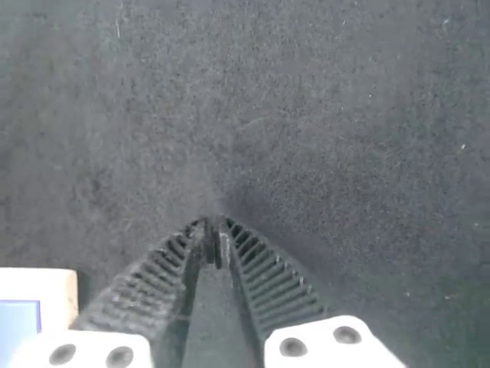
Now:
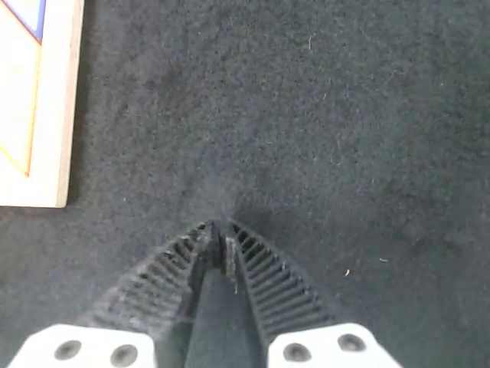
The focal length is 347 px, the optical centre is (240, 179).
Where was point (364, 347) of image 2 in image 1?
on the gripper
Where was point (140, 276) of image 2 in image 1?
on the gripper
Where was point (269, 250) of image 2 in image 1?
on the gripper
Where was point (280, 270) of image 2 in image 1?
on the gripper
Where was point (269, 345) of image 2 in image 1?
on the gripper
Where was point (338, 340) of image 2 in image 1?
on the gripper
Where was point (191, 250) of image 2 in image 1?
on the gripper
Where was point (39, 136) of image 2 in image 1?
out of view
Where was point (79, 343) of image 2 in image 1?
on the gripper
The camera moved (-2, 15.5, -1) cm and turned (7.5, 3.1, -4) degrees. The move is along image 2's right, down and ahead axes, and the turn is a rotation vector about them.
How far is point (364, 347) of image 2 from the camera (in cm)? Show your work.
In image 1: it moves with the camera, so can't triangulate
Estimated depth: about 7.5 cm
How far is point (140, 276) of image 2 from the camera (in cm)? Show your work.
In image 1: it moves with the camera, so can't triangulate
Estimated depth: about 9.6 cm
